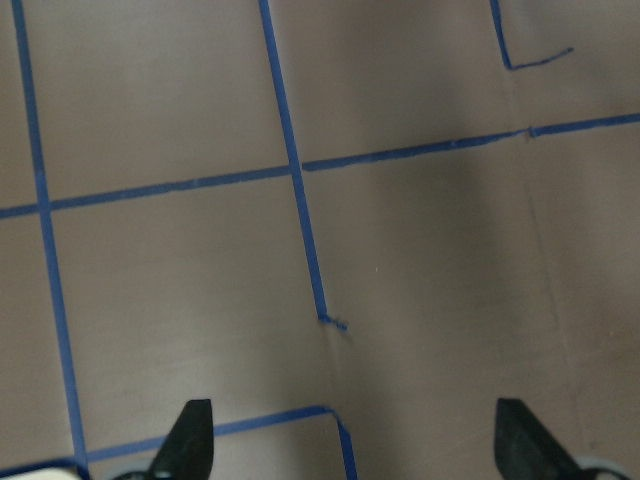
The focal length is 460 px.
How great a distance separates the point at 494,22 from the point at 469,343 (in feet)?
1.122

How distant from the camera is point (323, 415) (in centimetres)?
44.2

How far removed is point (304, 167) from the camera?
46.4cm

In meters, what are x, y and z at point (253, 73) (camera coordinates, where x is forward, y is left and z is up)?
(0.468, 0.070, 0.170)

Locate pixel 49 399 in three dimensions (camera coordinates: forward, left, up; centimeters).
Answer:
(42.2, 24.9, -14.4)

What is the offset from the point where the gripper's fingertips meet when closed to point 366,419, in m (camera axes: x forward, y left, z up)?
(0.285, -0.030, -0.113)

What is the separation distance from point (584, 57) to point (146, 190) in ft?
1.589

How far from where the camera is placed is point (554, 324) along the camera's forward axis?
472 mm

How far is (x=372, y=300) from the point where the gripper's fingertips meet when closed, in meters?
0.299

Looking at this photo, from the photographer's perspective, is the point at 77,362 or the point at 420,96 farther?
the point at 420,96

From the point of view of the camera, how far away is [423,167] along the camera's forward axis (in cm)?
47.5

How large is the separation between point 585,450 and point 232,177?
44.6cm

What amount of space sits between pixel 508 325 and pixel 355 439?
189 millimetres

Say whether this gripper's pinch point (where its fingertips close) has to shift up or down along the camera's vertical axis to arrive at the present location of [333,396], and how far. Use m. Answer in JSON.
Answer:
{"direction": "down", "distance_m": 0.091}

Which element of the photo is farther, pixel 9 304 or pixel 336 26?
pixel 336 26

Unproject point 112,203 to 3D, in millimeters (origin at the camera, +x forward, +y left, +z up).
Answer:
(443, 201, 37)

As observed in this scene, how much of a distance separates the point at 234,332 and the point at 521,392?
290 millimetres

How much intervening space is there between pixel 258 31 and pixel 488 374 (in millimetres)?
416

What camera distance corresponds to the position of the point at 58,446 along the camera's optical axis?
419 millimetres

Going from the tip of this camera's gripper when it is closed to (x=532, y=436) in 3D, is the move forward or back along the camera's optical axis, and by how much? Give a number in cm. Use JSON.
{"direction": "back", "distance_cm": 3.9}

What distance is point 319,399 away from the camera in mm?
443

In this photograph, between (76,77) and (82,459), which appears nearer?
(82,459)

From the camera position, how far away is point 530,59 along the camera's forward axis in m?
0.499

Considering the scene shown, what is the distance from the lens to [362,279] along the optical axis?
1.501ft

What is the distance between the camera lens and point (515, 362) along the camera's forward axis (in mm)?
464
